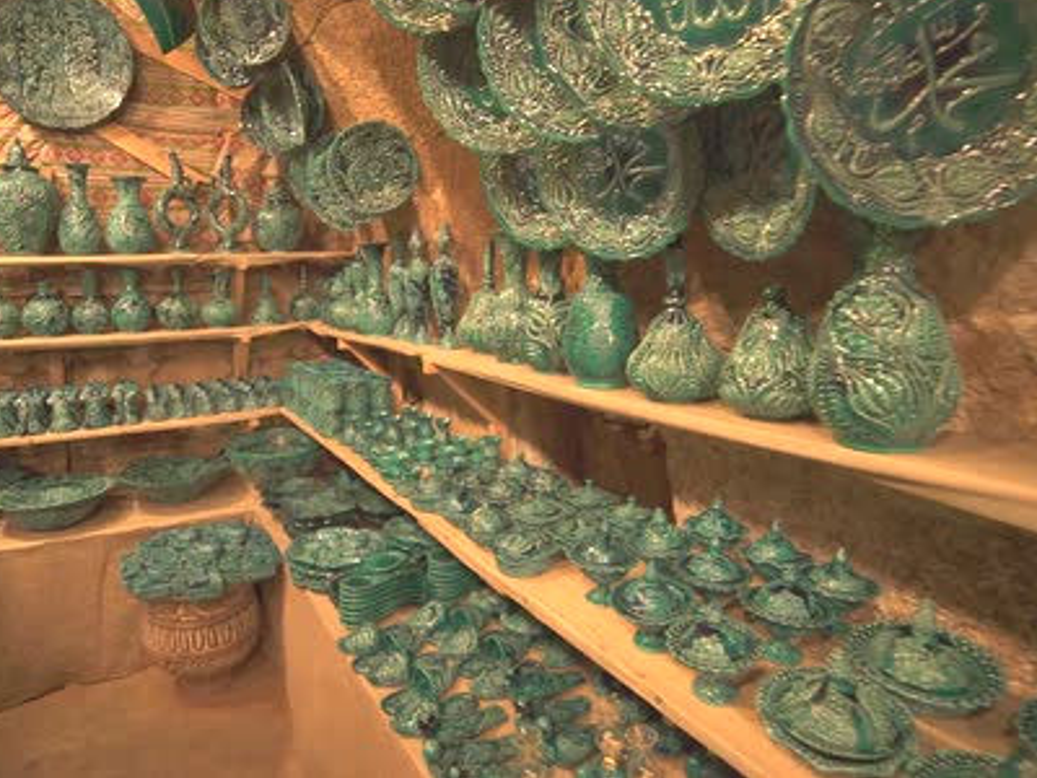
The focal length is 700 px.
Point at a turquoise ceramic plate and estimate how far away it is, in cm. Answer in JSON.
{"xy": [467, 97], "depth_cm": 124.5}
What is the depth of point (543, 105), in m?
1.033
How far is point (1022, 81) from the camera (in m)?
0.650
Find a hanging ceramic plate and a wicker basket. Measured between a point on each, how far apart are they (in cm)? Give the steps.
Hanging ceramic plate: at (753, 180), depth ≈ 87.8 cm
Wicker basket: at (203, 634), depth ≈ 178.8 cm
Difference across the image ≈ 139.0 cm
Depth difference = 178.8 − 87.8 = 91.0 cm
Straight-line distance = √(difference across the image² + depth difference²) = √(139.0² + 91.0²) = 166.1 cm
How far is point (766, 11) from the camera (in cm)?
78.0
